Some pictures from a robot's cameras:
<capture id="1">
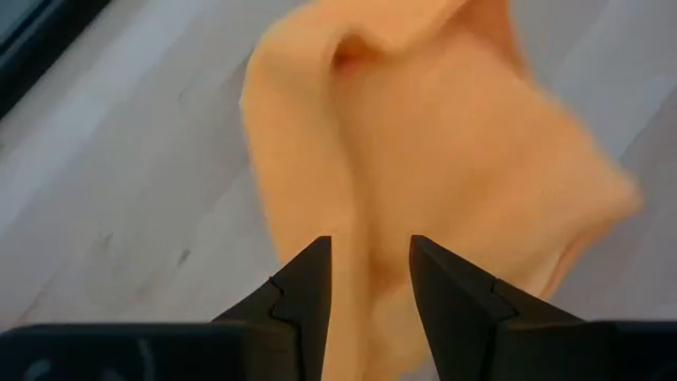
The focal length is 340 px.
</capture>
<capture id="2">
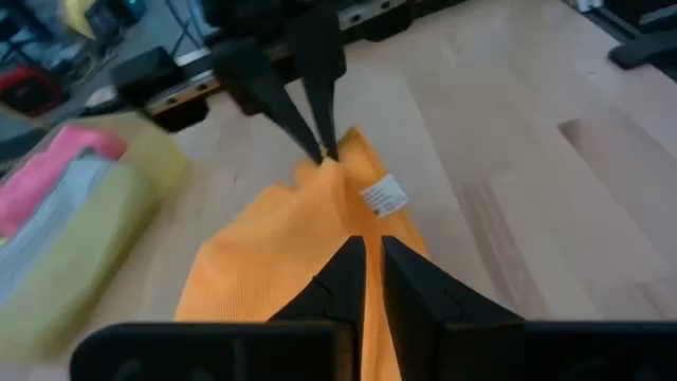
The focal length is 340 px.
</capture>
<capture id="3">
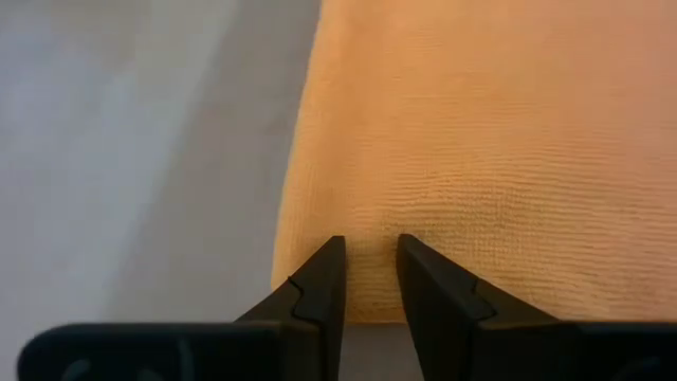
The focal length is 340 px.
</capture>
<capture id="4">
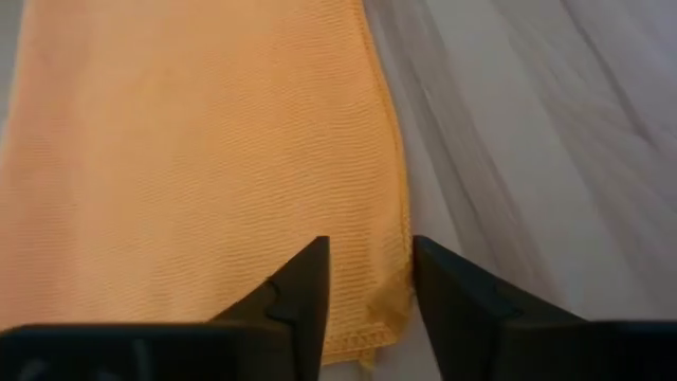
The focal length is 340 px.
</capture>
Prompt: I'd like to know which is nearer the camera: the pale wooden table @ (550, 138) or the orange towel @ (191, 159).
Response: the pale wooden table

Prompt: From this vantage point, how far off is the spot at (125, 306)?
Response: approximately 0.146m

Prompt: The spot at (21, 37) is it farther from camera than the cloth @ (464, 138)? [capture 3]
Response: yes

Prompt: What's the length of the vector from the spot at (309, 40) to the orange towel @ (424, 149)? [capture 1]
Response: approximately 0.062m

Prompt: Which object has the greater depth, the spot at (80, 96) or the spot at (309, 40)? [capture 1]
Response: the spot at (80, 96)

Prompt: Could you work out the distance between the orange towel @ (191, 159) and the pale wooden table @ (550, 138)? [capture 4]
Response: approximately 0.151m

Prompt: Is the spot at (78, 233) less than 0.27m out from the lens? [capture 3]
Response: yes

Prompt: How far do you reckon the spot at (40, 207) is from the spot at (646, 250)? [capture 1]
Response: approximately 0.314m

